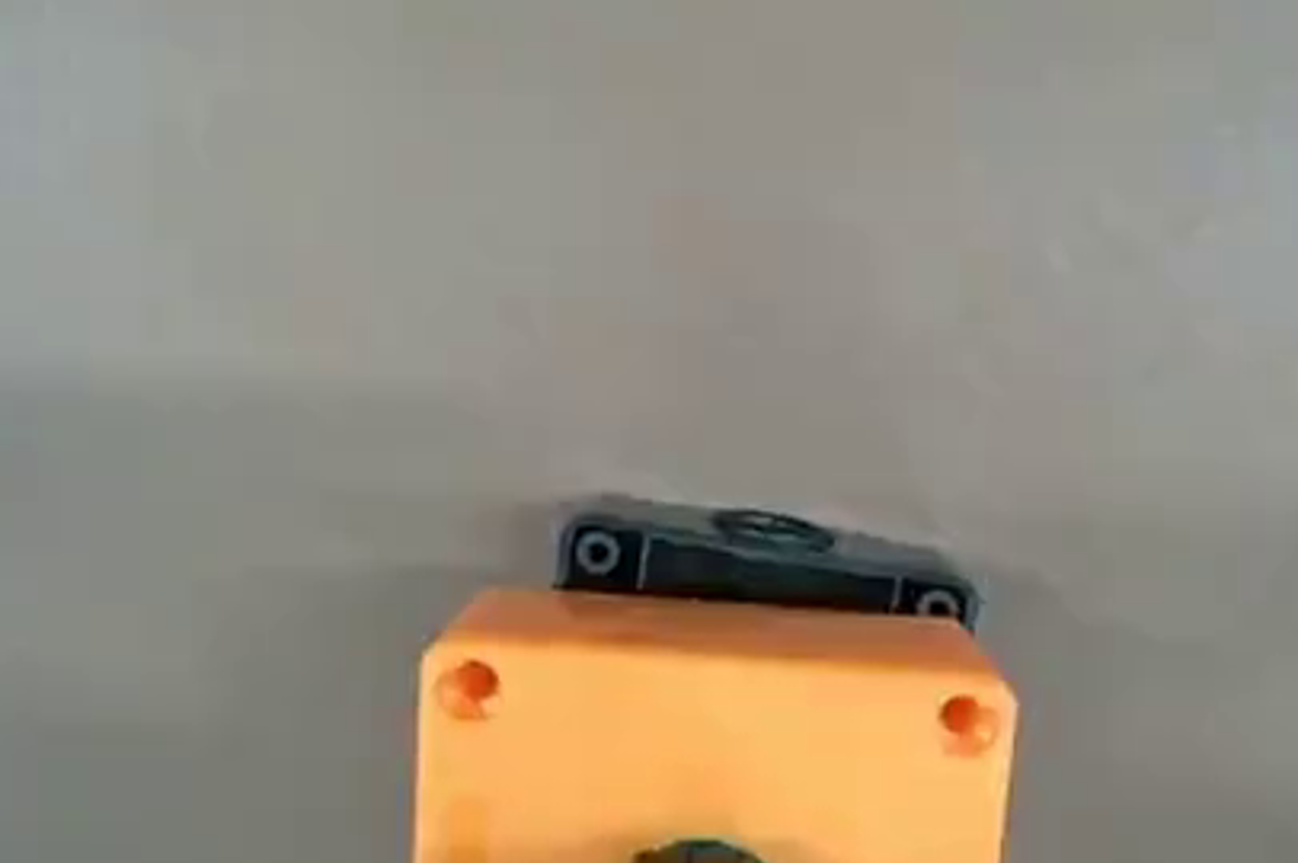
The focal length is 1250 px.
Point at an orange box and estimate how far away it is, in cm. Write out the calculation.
Location: (596, 727)
Opposite edges: (417, 818), (998, 848)
Size in the image = √((998 − 417)² + (848 − 818)²) = 582 px
True size ≈ 7.8 cm
Depth = focal length × true size ÷ size in the image = 1250 × 7.8 ÷ 582 = 16.8 cm
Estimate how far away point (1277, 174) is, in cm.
23.0
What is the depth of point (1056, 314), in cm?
23.3
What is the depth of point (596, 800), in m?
0.165
